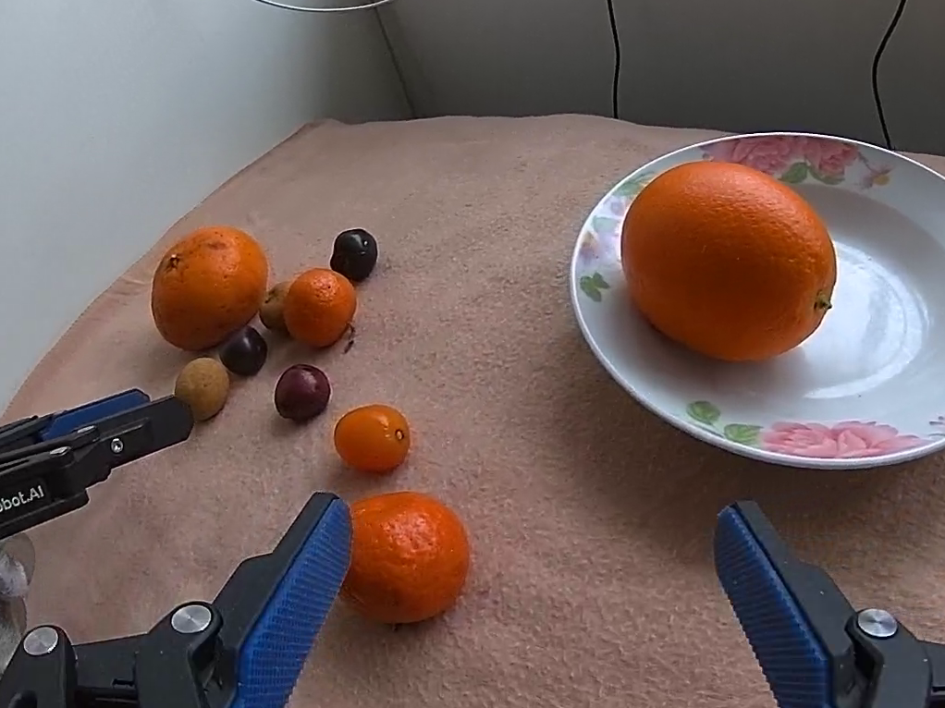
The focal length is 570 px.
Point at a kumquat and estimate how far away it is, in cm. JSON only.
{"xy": [371, 438], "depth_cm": 19.0}
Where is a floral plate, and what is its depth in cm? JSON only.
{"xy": [802, 438], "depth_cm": 14.4}
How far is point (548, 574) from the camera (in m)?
0.158
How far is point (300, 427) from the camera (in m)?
0.225
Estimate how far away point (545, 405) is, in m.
0.208
